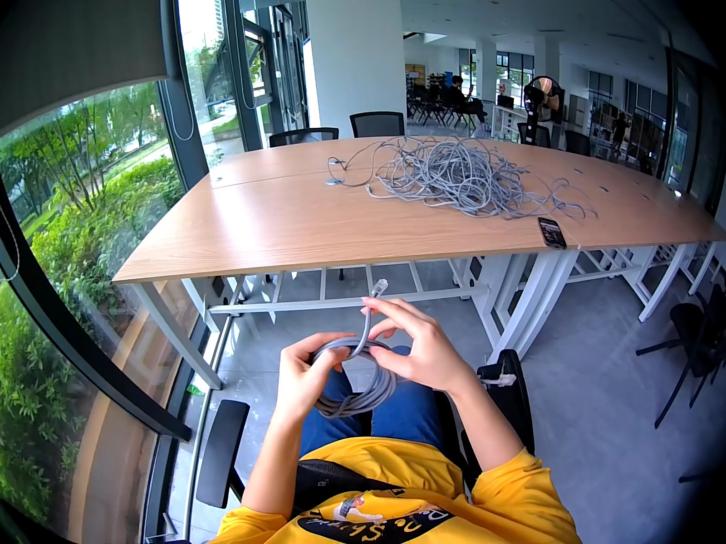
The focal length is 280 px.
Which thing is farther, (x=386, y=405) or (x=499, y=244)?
(x=499, y=244)

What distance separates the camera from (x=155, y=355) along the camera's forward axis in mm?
1143

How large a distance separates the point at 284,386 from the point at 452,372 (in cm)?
18.2

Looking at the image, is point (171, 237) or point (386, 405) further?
point (171, 237)

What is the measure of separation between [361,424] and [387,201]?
634mm

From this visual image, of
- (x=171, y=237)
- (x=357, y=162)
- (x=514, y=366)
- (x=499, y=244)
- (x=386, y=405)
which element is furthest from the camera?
(x=357, y=162)

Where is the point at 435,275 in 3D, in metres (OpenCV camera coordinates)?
(0.543, 0.030, 2.050)

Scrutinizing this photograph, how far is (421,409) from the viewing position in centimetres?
54.9

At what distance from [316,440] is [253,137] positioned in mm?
2527

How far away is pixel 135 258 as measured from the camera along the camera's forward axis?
66.4 centimetres

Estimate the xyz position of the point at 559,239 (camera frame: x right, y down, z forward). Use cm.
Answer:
(56.5, -9.3, 65.4)

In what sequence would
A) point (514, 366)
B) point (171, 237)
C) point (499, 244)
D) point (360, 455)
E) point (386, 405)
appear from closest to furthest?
point (360, 455) → point (514, 366) → point (386, 405) → point (499, 244) → point (171, 237)

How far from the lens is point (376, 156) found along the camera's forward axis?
1.012 meters

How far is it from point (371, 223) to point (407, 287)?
121.8 cm

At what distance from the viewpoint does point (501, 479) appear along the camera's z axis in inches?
9.62

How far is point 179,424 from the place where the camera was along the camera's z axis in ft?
2.901

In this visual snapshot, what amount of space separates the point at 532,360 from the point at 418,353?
1263 mm

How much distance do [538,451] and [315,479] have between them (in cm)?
102.8

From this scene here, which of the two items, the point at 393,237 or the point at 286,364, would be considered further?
the point at 393,237

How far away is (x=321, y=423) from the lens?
21.07 inches

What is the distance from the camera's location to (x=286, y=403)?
0.272 metres

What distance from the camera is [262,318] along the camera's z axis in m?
1.648

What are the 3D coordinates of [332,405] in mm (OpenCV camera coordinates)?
(-38, 176, 338)
